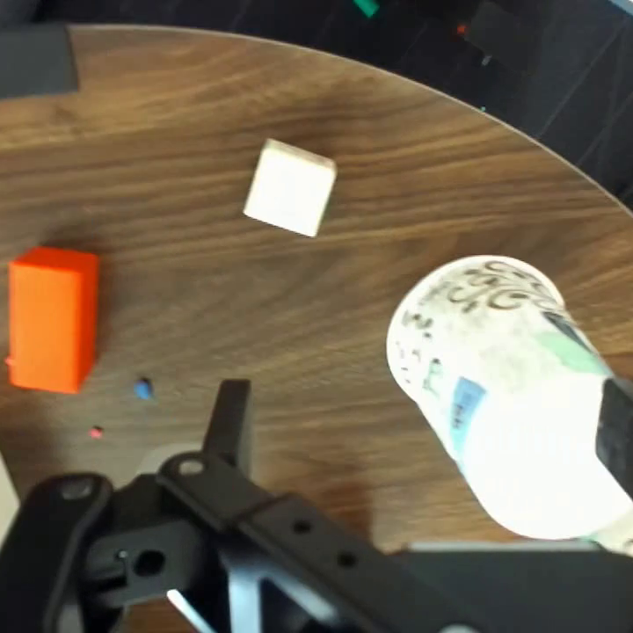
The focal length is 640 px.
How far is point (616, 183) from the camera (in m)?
1.359
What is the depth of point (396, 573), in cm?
8.2
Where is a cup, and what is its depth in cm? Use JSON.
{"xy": [496, 363], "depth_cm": 24.0}
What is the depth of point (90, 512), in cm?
10.2
